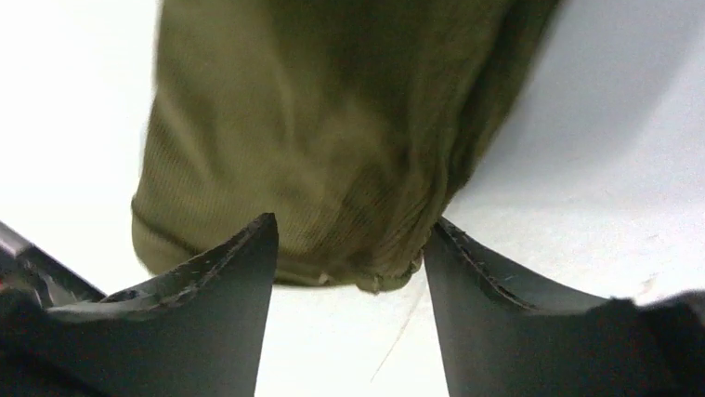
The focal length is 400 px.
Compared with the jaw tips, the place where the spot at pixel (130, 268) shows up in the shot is lower.
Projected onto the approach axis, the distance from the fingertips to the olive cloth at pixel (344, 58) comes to 0.036 meters.
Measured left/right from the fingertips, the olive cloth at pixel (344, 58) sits 0.002 meters left.
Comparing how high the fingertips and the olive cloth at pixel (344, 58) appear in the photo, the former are lower.
